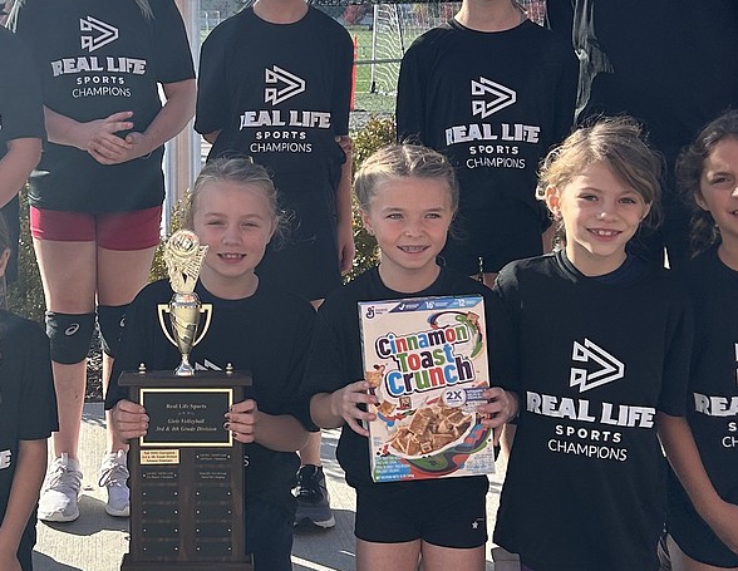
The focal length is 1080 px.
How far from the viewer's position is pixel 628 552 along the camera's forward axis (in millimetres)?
2750

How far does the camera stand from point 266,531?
9.37 feet

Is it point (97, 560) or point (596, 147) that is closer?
point (596, 147)

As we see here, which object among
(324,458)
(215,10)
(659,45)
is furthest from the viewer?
(215,10)

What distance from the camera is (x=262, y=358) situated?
2.86 meters

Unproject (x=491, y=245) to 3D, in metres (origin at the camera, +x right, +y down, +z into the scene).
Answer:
(0.36, -0.12, 3.27)

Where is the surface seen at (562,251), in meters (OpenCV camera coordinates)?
(0.49, -0.09, 2.86)

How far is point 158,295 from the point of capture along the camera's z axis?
286 cm

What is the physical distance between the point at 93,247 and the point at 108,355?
14.3 inches

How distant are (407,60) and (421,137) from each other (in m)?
0.24

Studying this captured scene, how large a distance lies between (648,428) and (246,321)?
103cm

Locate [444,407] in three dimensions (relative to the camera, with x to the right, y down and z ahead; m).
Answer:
(0.18, 0.29, 2.69)

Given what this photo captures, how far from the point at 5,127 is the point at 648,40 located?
187 centimetres

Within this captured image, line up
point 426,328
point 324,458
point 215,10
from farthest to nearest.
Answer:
point 215,10
point 324,458
point 426,328

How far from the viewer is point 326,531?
3525 mm

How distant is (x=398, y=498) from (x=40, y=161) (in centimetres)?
157

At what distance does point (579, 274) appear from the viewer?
2793mm

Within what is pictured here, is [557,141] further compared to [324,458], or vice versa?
[324,458]

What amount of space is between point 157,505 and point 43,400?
0.39 meters

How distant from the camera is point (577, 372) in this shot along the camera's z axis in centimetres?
276

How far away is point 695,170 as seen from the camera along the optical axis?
2912 millimetres

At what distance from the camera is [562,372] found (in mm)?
2769
